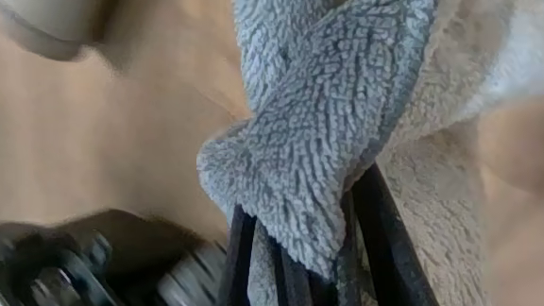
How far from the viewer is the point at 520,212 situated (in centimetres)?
39.1

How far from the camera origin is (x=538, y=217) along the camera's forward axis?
0.38 metres

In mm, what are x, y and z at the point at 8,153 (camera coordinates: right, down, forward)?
(-466, 3, 1076)

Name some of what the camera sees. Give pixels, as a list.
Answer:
- cloth [314,150]

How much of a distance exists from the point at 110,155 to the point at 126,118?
0.08m

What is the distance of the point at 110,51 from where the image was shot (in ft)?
2.22

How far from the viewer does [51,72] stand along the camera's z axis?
2.719 ft

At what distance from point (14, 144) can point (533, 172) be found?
88.7 cm

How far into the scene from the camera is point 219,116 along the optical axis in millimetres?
556

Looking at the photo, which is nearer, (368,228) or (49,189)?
(368,228)

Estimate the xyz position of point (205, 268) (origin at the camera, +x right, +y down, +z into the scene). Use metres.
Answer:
(-0.059, 0.103, 0.534)

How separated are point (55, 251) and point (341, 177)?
49.4 centimetres

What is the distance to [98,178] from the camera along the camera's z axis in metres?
0.80

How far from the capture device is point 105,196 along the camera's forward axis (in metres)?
0.80

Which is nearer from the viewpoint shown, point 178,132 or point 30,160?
point 178,132

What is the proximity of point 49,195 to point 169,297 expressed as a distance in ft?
1.71

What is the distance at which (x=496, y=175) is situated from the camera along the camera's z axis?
0.40 meters
